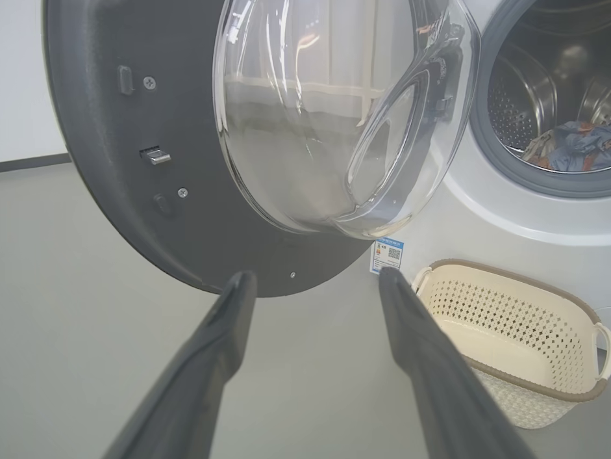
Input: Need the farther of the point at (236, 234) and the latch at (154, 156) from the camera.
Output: the point at (236, 234)
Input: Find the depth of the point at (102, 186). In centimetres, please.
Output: 21.5 centimetres
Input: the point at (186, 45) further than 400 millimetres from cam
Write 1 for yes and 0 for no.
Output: 0
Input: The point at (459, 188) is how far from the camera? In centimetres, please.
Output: 53.4 centimetres
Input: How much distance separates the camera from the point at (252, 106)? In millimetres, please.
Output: 232 millimetres
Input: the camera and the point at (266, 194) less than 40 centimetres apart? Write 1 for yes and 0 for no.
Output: 1
